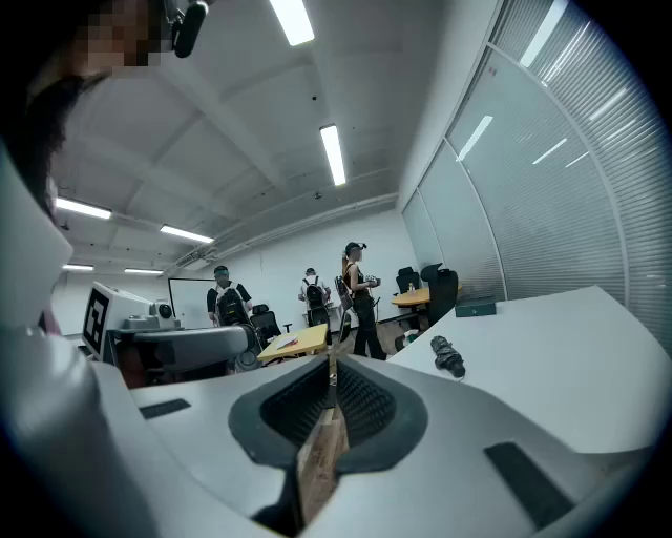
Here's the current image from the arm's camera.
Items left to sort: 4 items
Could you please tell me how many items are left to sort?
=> There are 4 items left to sort.
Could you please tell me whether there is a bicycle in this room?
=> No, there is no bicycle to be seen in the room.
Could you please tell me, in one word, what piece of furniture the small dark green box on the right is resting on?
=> Table
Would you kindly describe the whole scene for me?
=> This is a wide-angle view of a bright indoor workspace with white walls, ceiling lights and ribbed glass panels on the right. Several people are standing in the room among tables and dark office chairs, and some of them have gear on their backs. A gripper with dark textured jaws is in the foreground, beside a white table with a few items on it.
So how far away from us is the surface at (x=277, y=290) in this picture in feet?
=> The depth at the surface at (x=277, y=290) is 12.2ft.
